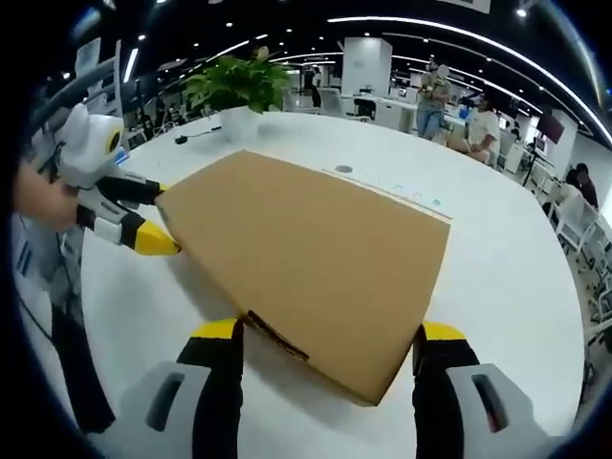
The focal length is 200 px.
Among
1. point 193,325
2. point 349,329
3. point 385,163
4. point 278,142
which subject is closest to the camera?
point 349,329

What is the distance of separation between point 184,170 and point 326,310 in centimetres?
58.3

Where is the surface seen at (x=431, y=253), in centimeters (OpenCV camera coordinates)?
(7.7, 1.4, 12.4)

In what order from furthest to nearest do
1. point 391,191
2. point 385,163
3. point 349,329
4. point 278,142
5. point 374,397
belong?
point 278,142
point 385,163
point 391,191
point 349,329
point 374,397

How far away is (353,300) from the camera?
0.10 metres

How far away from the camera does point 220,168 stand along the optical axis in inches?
8.49

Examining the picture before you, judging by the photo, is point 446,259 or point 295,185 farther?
point 446,259

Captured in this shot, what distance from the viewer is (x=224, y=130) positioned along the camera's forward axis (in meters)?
0.61

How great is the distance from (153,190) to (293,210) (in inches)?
7.90

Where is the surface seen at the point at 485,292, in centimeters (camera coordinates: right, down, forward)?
(23.0, 8.3, 20.3)

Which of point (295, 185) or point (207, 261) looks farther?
point (295, 185)

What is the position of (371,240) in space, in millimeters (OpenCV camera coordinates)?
(35, 5, 134)

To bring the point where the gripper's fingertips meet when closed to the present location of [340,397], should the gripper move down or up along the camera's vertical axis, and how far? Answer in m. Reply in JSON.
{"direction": "down", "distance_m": 0.087}

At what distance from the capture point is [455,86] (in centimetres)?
339.0

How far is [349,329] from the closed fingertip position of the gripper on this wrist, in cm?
3.6

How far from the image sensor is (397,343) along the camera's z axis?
8.5cm

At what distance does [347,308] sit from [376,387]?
0.150 feet

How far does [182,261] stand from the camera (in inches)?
9.18

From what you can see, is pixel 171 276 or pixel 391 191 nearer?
pixel 171 276

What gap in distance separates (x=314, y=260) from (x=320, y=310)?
0.109ft

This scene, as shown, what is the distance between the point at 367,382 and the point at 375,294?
4.9 centimetres

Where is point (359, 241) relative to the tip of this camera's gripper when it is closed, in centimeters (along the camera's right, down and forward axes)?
(1.5, -5.0, 0.6)

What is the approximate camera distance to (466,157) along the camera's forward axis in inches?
25.82

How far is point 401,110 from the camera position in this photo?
2380mm

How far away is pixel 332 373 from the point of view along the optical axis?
77 mm

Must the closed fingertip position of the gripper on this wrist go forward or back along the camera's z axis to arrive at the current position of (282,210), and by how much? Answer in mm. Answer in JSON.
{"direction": "forward", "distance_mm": 29}

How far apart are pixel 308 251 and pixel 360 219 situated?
0.05m
